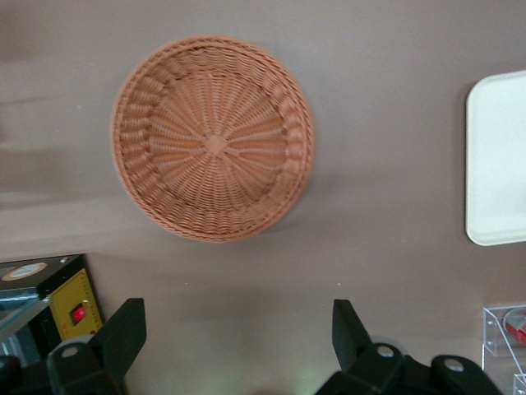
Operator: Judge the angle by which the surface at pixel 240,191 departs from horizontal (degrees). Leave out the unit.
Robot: 8
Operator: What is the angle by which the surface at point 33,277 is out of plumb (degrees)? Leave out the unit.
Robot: 0
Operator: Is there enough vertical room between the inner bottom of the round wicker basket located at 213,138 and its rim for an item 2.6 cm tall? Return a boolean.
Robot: True
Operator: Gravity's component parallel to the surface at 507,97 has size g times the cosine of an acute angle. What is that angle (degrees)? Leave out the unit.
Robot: 90
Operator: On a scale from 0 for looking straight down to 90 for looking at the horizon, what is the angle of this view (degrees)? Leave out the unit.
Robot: 15
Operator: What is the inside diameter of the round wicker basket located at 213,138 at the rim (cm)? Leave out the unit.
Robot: 27.5
